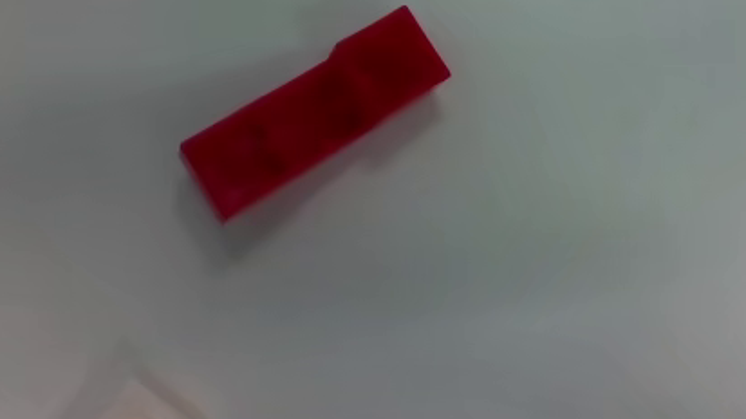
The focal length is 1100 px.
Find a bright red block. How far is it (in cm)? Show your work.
Location: (385, 65)
Opposite edges: (201, 184), (427, 40)
Apparent span = sqrt((427 - 201)**2 + (184 - 40)**2) = 268 px
Real span ~ 4.8 cm
Depth = focal length * real span / apparent span = 1100 * 4.8 / 268 = 19.7 cm
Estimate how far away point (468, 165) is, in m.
0.206
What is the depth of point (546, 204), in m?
0.204
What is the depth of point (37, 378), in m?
0.206
